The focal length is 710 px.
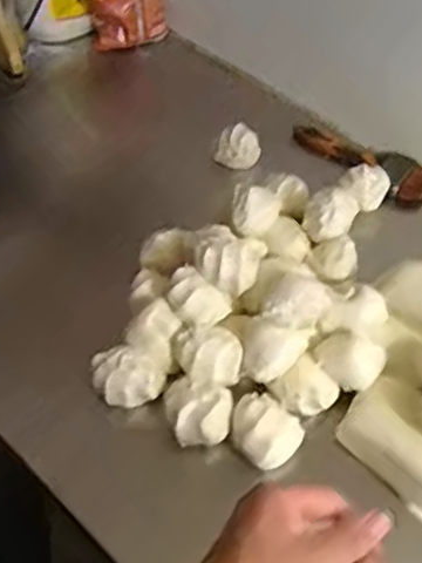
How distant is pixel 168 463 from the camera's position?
691 mm

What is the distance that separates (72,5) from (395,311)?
68.7 centimetres

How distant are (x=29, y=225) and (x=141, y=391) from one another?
24.31 inches

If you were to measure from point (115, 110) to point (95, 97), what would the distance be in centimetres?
3.9

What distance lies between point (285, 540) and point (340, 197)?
411mm

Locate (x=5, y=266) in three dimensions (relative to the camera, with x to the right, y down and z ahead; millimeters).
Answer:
(-346, -27, 1215)

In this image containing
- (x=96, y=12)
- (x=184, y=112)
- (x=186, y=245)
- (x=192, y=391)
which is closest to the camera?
(x=192, y=391)

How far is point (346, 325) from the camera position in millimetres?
686

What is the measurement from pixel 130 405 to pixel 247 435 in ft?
0.39

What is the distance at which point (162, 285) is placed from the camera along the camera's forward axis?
0.73m

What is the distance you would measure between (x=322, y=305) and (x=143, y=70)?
2.066 ft

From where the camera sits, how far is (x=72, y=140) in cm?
115.7

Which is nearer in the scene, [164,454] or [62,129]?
[164,454]

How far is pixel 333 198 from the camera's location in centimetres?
76.8

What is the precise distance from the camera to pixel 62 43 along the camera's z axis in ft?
3.55

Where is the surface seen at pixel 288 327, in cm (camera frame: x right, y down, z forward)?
(7.4, 4.3, 67.2)

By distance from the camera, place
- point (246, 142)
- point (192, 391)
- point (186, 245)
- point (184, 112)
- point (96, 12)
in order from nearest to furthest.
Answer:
point (192, 391) < point (186, 245) < point (246, 142) < point (96, 12) < point (184, 112)

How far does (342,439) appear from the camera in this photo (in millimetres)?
665

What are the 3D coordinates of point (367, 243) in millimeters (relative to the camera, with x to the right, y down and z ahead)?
(199, -49, 886)

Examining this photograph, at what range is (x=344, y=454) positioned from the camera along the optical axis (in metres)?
0.68

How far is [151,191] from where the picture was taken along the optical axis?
1269 millimetres

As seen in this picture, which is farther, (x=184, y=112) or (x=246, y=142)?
(x=184, y=112)

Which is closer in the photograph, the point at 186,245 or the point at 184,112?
the point at 186,245
